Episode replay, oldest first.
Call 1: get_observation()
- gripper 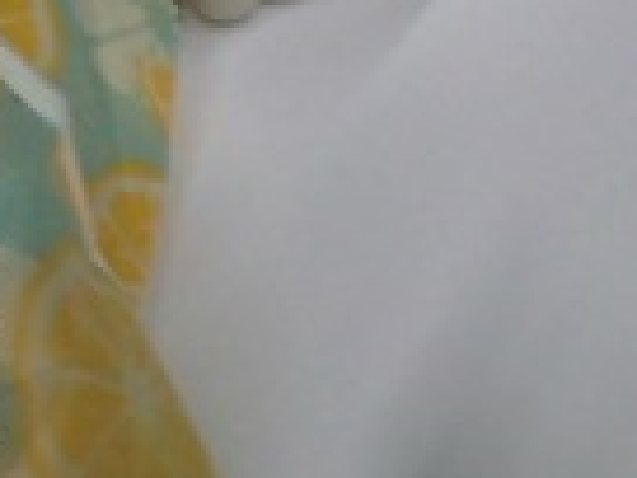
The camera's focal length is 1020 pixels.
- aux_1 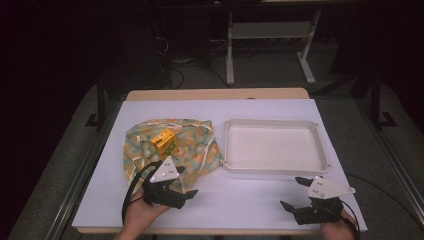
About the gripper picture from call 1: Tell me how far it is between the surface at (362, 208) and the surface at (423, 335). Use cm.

3.0

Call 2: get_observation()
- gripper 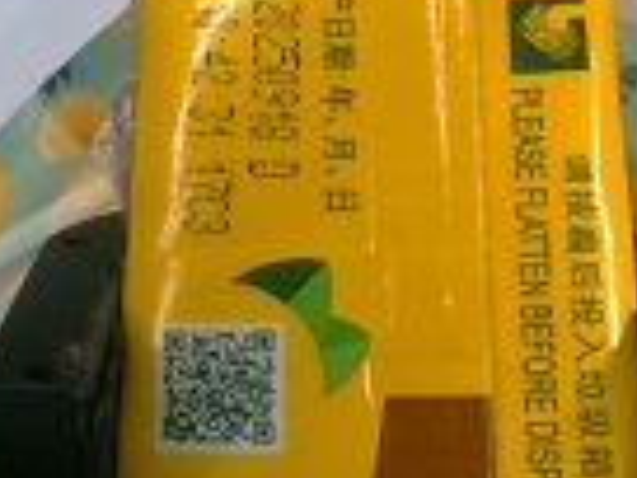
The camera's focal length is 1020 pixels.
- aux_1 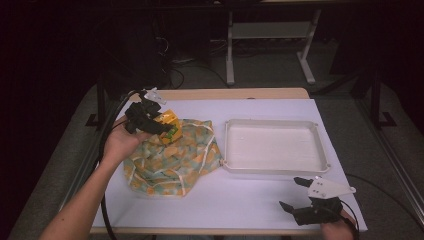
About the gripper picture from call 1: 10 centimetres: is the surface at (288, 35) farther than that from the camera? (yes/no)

Yes.

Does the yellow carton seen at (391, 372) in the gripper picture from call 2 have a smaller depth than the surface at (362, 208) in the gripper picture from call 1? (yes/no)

Yes.

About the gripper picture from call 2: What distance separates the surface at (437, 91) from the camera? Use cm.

9.0

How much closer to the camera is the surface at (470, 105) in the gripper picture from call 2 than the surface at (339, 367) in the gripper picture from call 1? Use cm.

9.8

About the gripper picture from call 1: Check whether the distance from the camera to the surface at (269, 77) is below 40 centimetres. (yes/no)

Yes.

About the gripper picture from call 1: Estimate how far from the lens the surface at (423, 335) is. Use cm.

19.2

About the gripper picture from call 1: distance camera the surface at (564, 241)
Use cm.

20.4

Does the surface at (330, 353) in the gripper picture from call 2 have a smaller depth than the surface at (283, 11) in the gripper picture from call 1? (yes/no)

Yes.

